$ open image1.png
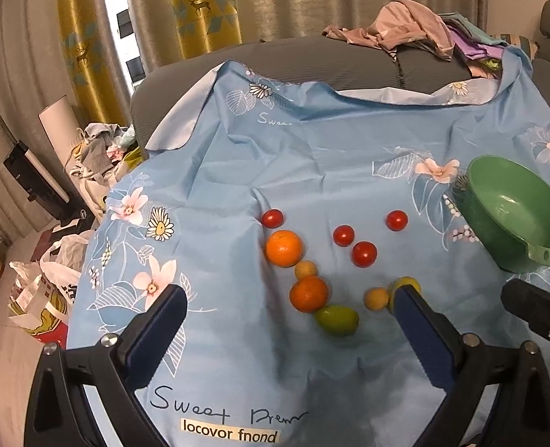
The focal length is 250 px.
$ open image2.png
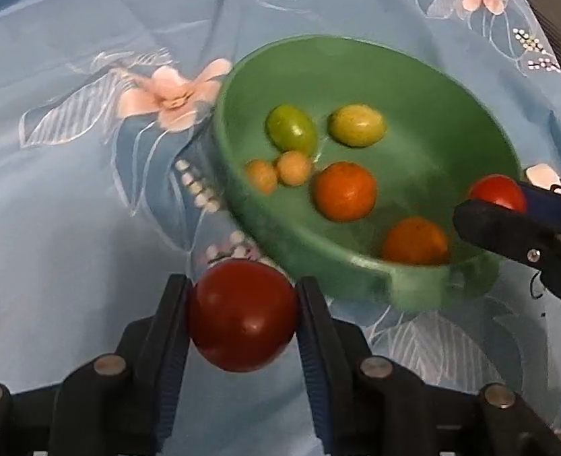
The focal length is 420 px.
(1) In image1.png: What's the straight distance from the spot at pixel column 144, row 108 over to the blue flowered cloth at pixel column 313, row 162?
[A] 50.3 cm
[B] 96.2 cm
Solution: A
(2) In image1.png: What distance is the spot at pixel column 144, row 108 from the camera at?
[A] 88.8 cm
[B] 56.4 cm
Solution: B
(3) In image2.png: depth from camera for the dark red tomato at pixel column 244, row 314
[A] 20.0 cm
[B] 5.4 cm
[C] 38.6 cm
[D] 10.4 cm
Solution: D
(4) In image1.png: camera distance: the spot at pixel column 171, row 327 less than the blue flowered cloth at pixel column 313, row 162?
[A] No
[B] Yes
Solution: B
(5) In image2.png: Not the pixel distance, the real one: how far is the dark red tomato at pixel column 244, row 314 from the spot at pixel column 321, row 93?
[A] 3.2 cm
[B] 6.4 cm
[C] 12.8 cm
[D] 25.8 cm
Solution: D
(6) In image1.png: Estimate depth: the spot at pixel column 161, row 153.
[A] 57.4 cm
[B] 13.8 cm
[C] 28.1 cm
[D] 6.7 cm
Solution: A
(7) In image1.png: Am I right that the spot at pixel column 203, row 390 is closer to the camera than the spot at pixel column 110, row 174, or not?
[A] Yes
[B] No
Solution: A
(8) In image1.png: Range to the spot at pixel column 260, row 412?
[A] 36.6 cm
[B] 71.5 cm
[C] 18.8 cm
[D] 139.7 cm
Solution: C
